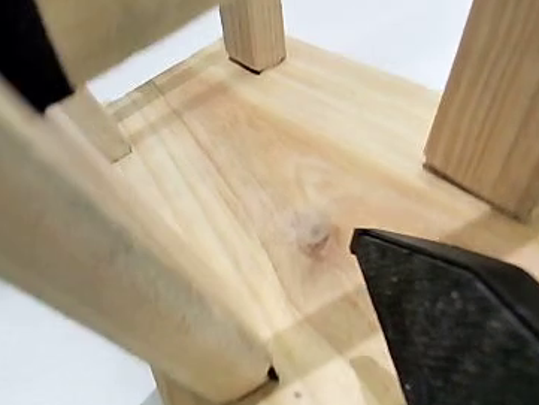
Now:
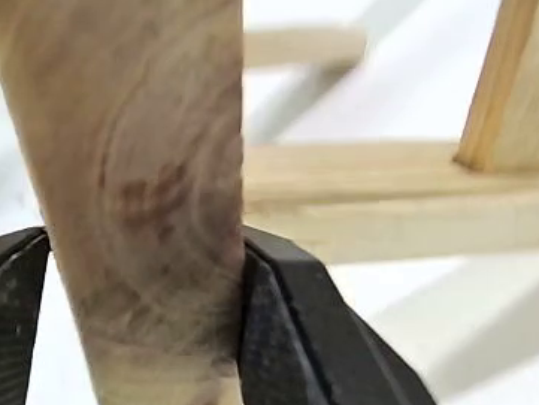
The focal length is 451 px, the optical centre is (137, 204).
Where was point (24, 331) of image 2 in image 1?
on the gripper
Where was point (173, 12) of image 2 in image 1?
moved
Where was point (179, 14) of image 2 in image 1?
moved
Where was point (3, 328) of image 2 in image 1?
on the gripper
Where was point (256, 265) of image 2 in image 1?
on the gripper
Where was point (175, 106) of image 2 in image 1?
moved
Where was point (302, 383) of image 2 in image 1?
on the gripper
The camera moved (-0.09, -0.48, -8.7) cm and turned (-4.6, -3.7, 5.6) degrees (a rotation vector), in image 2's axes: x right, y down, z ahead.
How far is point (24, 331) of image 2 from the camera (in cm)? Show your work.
In image 1: it moves with the camera, so can't triangulate
Depth by eye ≈ 8.7 cm
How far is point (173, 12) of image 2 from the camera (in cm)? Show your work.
In image 1: it moved, so can't triangulate
Depth by eye ≈ 6.4 cm
